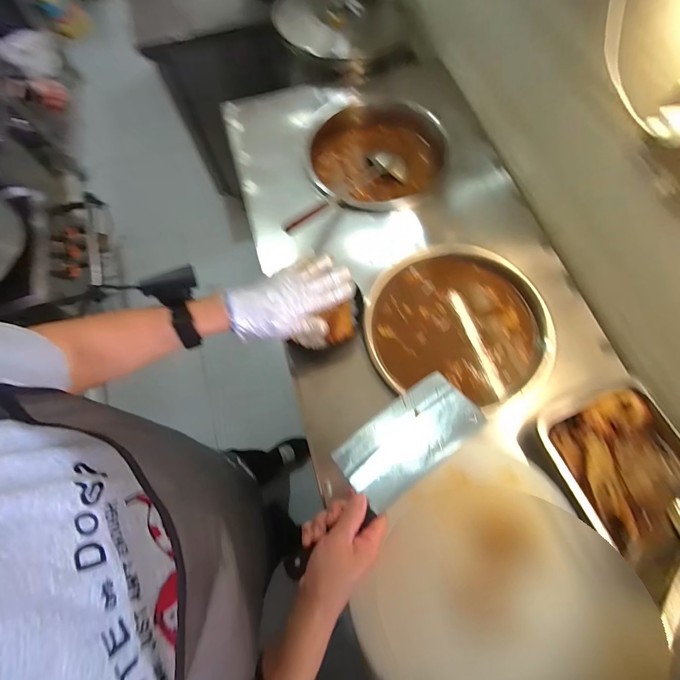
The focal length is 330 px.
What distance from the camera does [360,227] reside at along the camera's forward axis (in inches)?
30.44

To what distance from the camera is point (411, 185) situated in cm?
82.5

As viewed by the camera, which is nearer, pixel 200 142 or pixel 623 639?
pixel 623 639

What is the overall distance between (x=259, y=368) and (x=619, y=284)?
105.8 centimetres

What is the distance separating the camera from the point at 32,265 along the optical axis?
1.272m

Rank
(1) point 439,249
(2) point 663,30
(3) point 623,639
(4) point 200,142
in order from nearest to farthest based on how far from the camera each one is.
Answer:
(3) point 623,639 → (2) point 663,30 → (1) point 439,249 → (4) point 200,142

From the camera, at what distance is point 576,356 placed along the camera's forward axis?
64.0 centimetres

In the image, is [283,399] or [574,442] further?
[283,399]

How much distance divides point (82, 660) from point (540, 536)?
558mm

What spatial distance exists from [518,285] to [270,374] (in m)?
0.879

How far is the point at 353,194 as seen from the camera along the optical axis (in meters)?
0.783

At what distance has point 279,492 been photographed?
1197mm

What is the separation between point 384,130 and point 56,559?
3.218 ft

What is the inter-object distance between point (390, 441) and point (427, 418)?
2.33 inches

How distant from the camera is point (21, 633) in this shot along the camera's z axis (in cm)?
15.2

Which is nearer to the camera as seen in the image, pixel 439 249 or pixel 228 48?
pixel 439 249

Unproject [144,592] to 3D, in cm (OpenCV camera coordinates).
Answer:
(-12.8, 16.5, 21.3)

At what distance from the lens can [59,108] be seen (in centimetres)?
180.4

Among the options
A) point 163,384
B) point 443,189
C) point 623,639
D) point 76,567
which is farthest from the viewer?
point 163,384

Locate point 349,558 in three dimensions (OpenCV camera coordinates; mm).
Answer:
(10, 234, 348)

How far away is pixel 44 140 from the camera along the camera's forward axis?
1552 mm

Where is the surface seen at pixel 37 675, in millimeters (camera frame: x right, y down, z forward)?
(-138, 153, 149)

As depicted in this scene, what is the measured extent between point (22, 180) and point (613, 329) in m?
2.217
